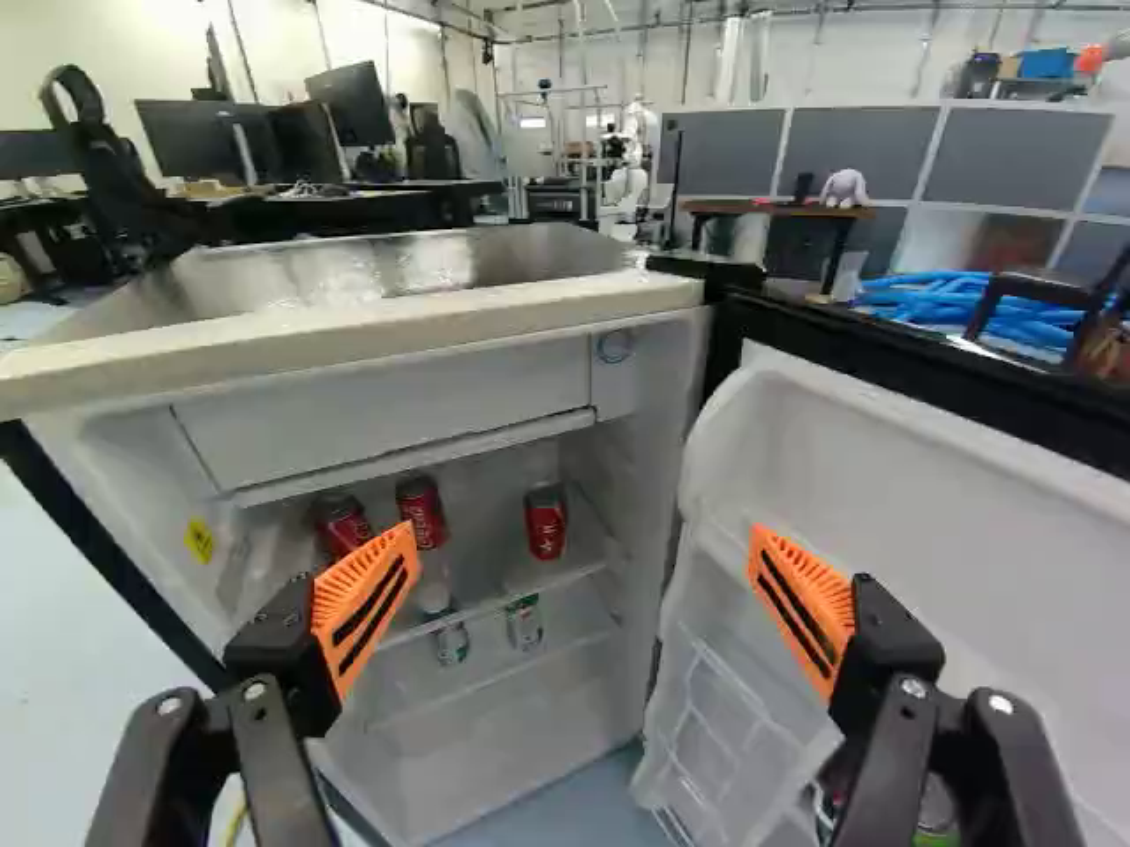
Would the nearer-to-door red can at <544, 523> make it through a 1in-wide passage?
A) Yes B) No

B

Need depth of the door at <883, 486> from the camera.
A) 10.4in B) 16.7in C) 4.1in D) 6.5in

A

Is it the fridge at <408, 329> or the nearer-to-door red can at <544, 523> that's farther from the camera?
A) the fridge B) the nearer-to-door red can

B

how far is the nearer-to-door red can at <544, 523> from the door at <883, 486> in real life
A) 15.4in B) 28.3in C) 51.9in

A

